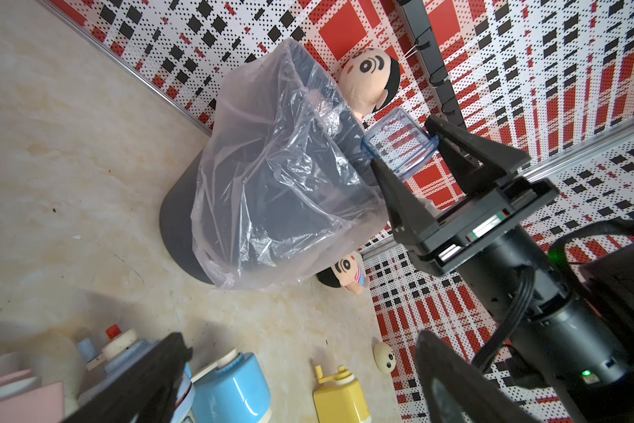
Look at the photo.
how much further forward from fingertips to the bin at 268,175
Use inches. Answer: 4.9
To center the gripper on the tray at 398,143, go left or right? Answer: right
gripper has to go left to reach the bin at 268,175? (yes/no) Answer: Yes.
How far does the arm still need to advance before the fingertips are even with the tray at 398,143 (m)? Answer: 0.162
